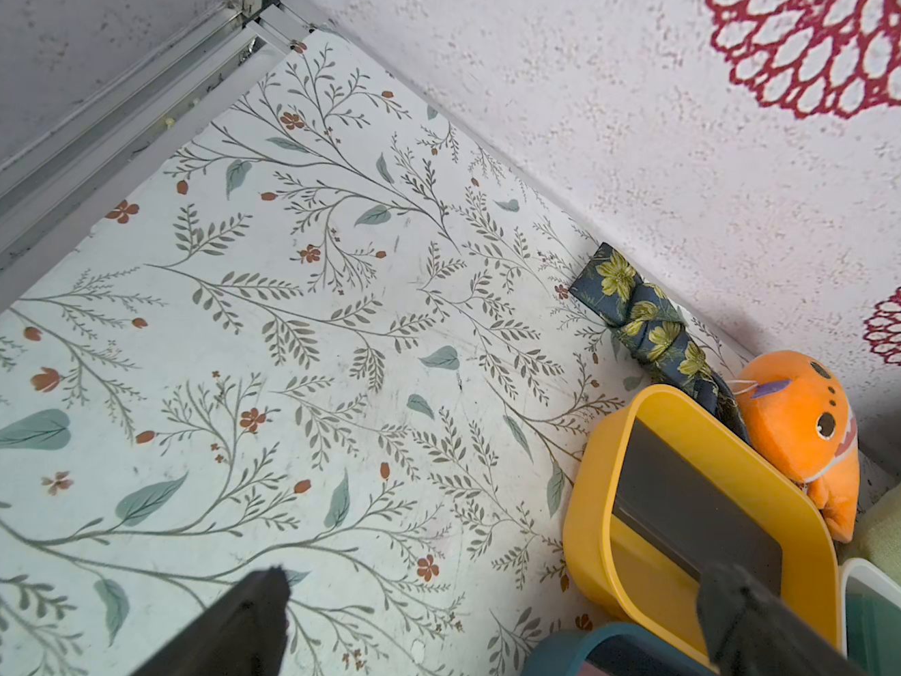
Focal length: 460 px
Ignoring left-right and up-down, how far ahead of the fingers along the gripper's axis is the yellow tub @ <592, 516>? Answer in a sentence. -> The yellow tub @ <592, 516> lies ahead of the gripper tips, along the gripper axis, by 15.7 cm.
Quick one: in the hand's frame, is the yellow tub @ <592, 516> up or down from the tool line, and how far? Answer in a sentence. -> The gripper's vertical error to the yellow tub @ <592, 516>, expressed in its own frame, is 15.0 cm down.
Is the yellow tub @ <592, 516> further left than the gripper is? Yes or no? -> no
